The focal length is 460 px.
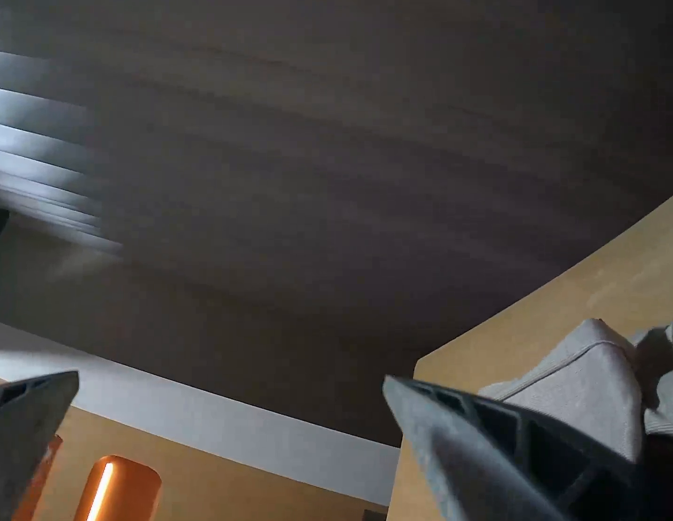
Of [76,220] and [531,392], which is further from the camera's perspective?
[76,220]

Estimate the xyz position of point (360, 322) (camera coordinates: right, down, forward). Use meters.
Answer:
(0.132, 0.318, 2.380)

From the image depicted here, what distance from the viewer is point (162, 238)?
2057mm

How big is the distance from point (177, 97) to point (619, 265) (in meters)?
1.089

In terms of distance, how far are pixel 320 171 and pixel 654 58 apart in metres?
0.814

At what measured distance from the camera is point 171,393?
159.4 cm

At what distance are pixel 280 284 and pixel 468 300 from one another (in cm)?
83.8

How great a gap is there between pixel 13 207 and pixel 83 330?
0.820 m

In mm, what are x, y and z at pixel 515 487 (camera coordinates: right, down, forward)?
(29, 36, 75)

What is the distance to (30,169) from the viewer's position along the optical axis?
1.751 meters

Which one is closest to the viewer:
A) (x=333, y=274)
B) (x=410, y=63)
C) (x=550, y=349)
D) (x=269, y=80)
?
(x=550, y=349)

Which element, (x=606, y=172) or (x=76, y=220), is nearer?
(x=606, y=172)

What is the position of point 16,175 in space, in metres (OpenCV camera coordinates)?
(-1.451, -0.396, 1.823)

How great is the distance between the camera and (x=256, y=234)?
178.8 cm

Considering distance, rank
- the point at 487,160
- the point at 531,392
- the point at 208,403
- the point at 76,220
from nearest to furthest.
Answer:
the point at 531,392 < the point at 487,160 < the point at 208,403 < the point at 76,220

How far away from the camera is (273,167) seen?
135.3cm

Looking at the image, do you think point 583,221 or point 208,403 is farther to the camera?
point 208,403

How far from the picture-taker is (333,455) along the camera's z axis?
1.629m

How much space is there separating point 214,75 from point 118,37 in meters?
0.254

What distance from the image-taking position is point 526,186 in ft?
3.907

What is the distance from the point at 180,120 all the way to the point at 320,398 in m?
1.695

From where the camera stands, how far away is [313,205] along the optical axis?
1489 millimetres

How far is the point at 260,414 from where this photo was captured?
1.627 meters
